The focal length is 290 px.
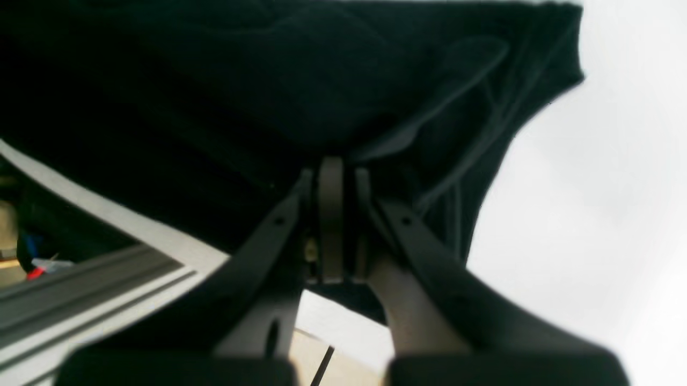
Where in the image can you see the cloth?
[268, 80]

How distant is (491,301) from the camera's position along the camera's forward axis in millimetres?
56

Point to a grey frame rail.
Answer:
[81, 290]
